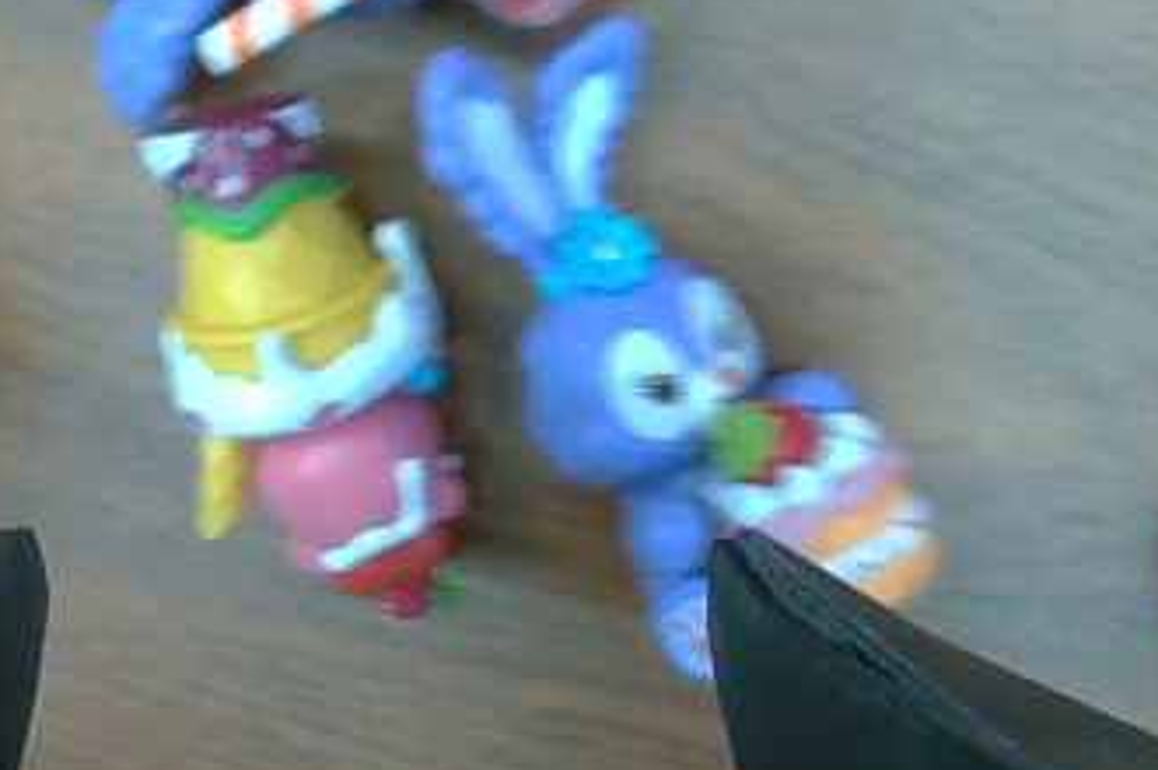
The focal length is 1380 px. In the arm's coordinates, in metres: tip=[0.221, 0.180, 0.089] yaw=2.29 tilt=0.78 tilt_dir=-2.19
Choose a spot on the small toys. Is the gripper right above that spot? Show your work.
Small toys: at (302, 372)
Going straight down, the gripper lands at: (467, 461)
Offset right in the picture: about -0.018 m
Offset up in the picture: about 0.016 m
Picture right, in the arm's axes = (cos(yaw), sin(yaw)) = (cos(2.29), sin(2.29)) = (-0.659, 0.752)
Picture up, in the arm's axes = (-sin(yaw), cos(yaw)) = (-0.752, -0.659)
Move = offset right * picture right + offset up * picture up = -0.018 * (-0.659, 0.752) + 0.016 * (-0.752, -0.659) = (0.000, -0.024) m
Goal = tip + move = (0.221, 0.180) + (0.000, -0.024) = (0.221, 0.156) m
Distance to move = sqrt(0.000^2 + (-0.024)^2) = 0.024 m
Lined up (within 0.02 m)? 0.024 >= 0.02, so no
